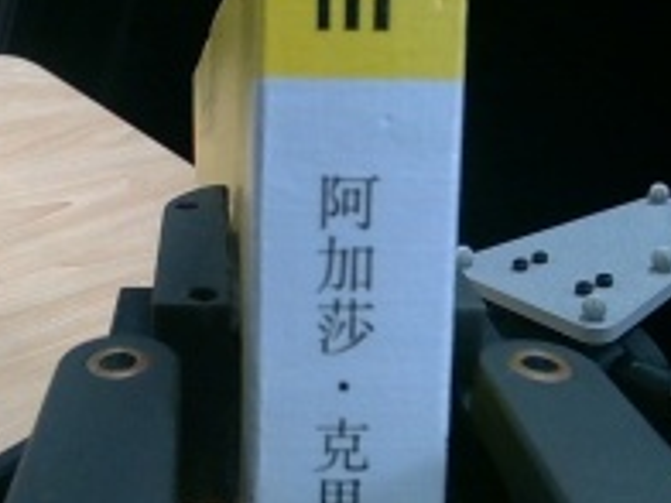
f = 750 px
Find the distance between pixel (409, 268) and the camera. Use millimeters. Number only.
71
Find the distance between pixel (176, 162) and the camera. Use millimeters. Number only.
584
Find the distance between pixel (570, 165) and the camera. Use millimeters. Number only.
1176
Find the distance between pixel (15, 131) and the camera. Use millimeters. Number only.
512
Find the distance between pixel (621, 94) and the camera. Use millimeters. Number only.
1130
Find the distance between pixel (347, 299) and the camera. Use millimeters. Number only.
70
Camera distance of pixel (535, 76), in millimeters? Number only.
1172
